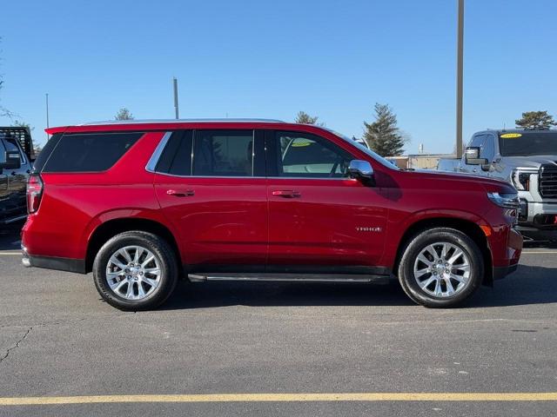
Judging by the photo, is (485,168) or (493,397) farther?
(485,168)

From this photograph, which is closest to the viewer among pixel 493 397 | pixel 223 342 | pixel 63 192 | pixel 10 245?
pixel 493 397

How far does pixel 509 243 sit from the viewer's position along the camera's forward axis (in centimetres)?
560

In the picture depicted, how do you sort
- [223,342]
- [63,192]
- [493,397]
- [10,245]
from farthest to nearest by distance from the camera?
[10,245], [63,192], [223,342], [493,397]

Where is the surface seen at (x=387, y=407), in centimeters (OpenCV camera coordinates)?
(71, 129, 350)

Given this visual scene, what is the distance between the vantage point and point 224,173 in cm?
567

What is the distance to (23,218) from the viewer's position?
1091 centimetres

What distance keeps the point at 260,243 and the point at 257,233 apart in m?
0.12

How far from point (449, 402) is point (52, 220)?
4244 millimetres

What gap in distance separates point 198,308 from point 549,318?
358 centimetres

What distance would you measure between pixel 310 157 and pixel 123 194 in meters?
1.98

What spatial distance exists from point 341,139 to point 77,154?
9.25 feet

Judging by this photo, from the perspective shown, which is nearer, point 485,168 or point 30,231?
point 30,231

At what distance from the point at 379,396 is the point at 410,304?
2402 millimetres

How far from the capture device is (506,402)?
3.56 m

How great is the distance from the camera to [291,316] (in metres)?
5.53

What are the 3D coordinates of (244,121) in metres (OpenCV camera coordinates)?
(-0.37, -0.95, 5.85)

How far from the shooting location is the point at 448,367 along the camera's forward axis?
416 cm

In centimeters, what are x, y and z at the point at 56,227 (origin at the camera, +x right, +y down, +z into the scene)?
(-233, 20, 566)

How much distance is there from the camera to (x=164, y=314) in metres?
5.60

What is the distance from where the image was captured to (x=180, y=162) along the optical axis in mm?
5699

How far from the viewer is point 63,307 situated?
5871 mm

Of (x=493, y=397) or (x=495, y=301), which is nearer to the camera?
(x=493, y=397)
